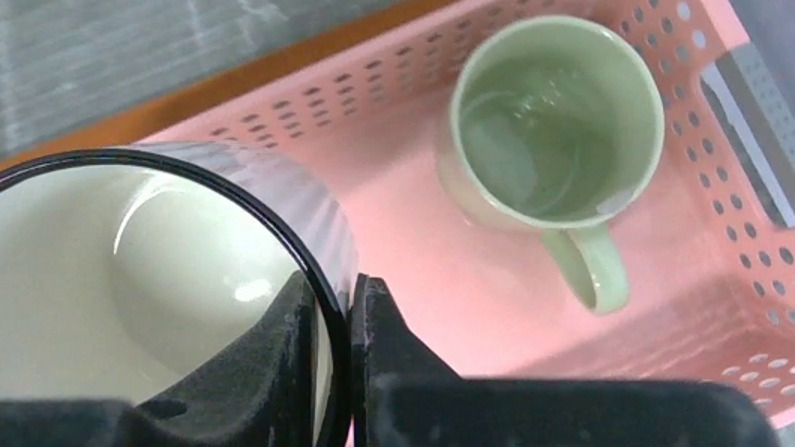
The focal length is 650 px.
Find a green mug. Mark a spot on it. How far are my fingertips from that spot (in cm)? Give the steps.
Where the fingertips would meet: pixel (342, 291), depth: about 14.9 cm
Green mug: pixel (552, 137), depth: about 34.6 cm
Forward = object depth - fingertip depth = 34.6 - 14.9 = 19.7 cm
Right of the fingertips: about 10.4 cm
Down from the fingertips: about -5.7 cm
Straight-line distance = sqrt(forward^2 + right^2 + down^2) = sqrt(19.7^2 + 10.4^2 + (-5.7)^2) = 23.0 cm
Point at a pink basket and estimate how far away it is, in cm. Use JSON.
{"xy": [759, 311], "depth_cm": 32.3}
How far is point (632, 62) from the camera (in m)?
0.27
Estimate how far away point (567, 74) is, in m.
0.30
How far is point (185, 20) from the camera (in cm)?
36.8
